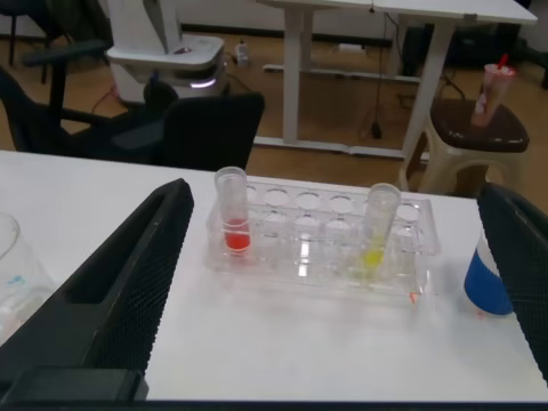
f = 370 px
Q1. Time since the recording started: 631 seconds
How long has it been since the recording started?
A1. 631 seconds

Q2. What's the camera depth reading for the yellow-green tube at (x=377, y=228), in centimetres?
A2. About 36.3cm from the camera.

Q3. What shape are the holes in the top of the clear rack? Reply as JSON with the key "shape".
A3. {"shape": "round"}

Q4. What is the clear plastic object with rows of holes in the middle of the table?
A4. A test tube rack

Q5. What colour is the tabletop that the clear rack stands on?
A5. White

Q6. Tell me the depth offset from the surface at (x=381, y=344) to the surface at (x=317, y=45). (in centimetres)
A6. 261.1cm.

Q7. At what distance from the camera does the surface at (x=102, y=105) appear, in centimetres?
A7. Looks like 218.1cm.

